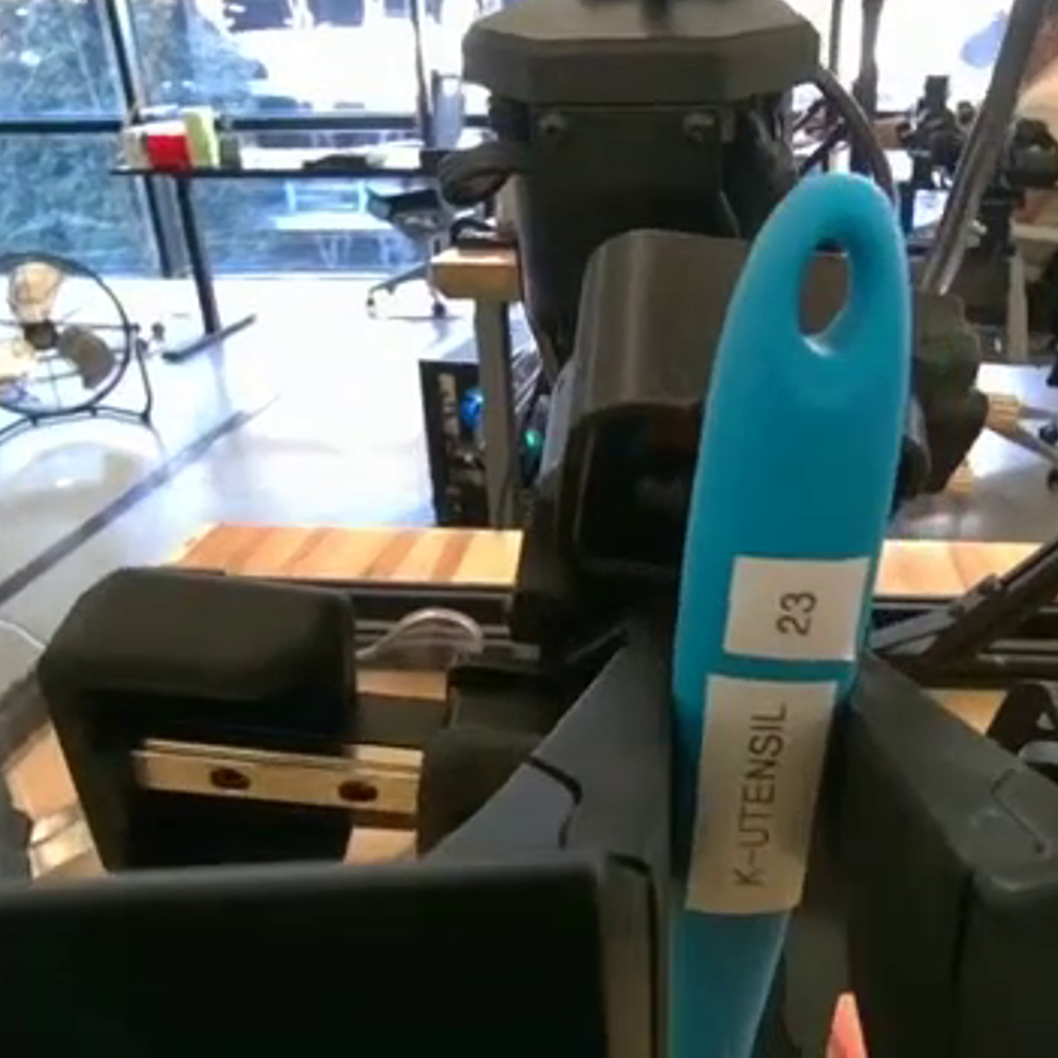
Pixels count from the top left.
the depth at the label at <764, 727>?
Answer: approximately 0.086 meters
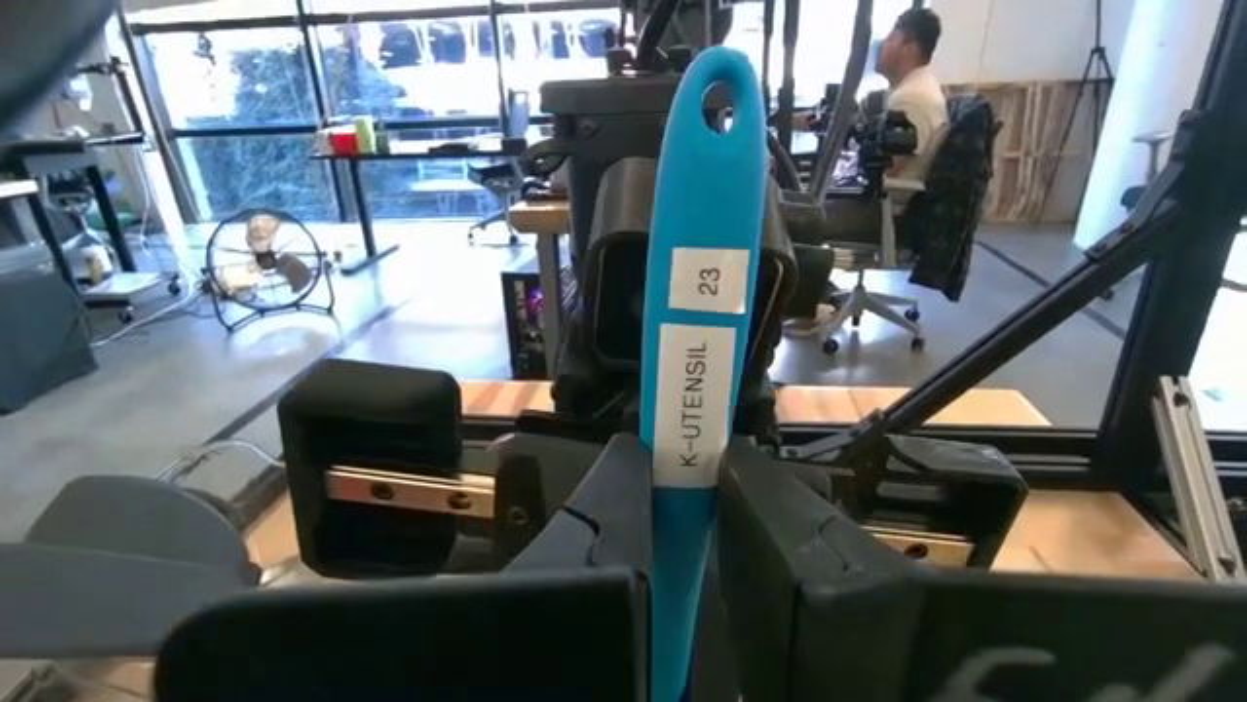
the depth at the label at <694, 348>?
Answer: approximately 0.094 meters
